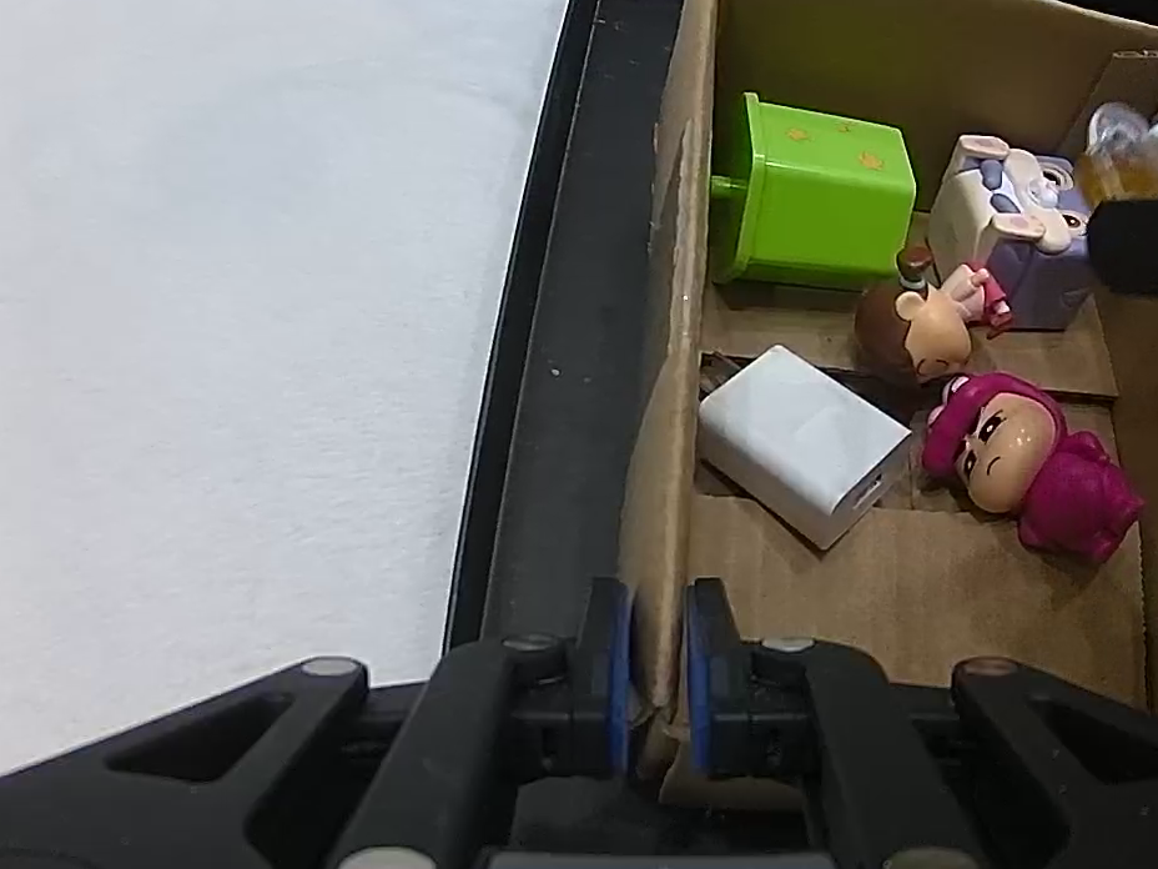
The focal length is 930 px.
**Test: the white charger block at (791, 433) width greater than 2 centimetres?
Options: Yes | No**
Yes

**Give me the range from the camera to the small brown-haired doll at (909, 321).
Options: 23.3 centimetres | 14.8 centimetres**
23.3 centimetres

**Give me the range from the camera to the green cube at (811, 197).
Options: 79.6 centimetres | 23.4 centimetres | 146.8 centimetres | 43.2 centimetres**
23.4 centimetres

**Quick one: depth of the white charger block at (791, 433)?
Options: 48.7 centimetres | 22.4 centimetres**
22.4 centimetres

